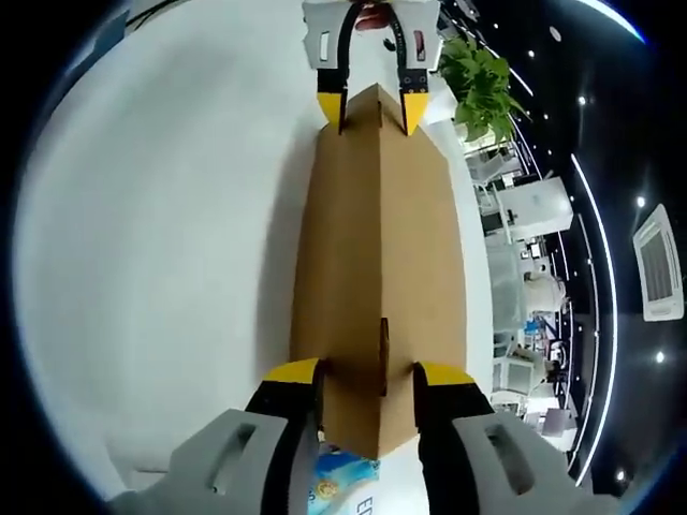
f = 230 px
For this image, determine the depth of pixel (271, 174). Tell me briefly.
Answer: Maybe 183 mm.
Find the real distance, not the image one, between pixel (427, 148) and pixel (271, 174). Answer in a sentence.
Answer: My estimate is 166 mm.
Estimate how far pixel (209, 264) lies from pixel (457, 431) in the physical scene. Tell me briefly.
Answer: Approximately 167 mm.
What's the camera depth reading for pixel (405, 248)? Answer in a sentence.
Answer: Pixel (405, 248) sits about 141 mm away.
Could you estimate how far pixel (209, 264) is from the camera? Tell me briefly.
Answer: Depth: 135 mm.
